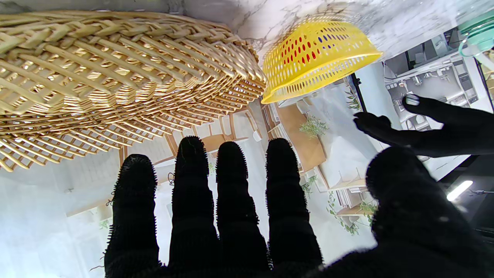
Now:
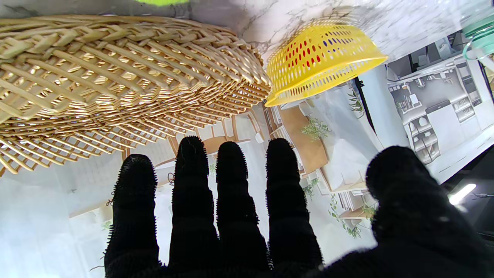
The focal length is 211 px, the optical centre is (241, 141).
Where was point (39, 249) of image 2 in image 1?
[36, 248]
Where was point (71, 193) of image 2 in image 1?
[68, 192]
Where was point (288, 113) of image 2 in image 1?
[286, 111]
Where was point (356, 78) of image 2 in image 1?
[352, 76]
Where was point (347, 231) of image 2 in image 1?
[345, 228]
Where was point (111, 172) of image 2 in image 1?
[109, 171]
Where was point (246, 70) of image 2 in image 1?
[240, 65]
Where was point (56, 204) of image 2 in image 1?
[53, 203]
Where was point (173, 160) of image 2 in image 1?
[170, 158]
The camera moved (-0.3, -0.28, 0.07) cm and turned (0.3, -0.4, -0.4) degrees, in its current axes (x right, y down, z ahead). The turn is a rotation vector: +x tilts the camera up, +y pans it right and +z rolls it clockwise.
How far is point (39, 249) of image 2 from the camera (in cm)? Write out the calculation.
In image 1: (36, 248)
Lens distortion: too large to triangulate
Depth by eye ~ 47.3 cm
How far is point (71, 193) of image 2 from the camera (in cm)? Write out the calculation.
In image 1: (68, 192)
Lens distortion: small
Corrected for the turn = (68, 192) rotated by (-0.3, 0.4, 0.4) degrees = (70, 192)
Shift in x = 70 - 71 = -1 px, too small to triangulate
Depth by eye ~ 53.0 cm
